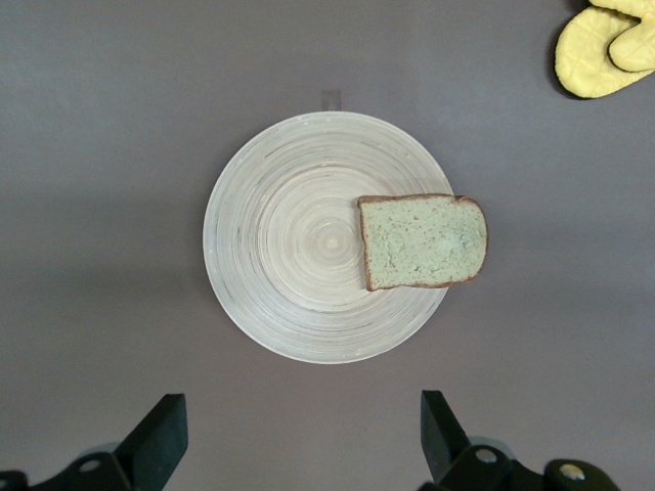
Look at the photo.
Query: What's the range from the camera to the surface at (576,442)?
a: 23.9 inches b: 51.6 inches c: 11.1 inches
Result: a
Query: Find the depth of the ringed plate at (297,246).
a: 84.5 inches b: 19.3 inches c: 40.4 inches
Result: b
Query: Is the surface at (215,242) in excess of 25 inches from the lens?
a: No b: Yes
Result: a
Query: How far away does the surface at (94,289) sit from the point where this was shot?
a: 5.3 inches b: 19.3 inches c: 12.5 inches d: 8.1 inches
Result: b
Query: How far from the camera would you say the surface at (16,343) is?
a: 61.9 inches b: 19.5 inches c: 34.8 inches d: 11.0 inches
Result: b
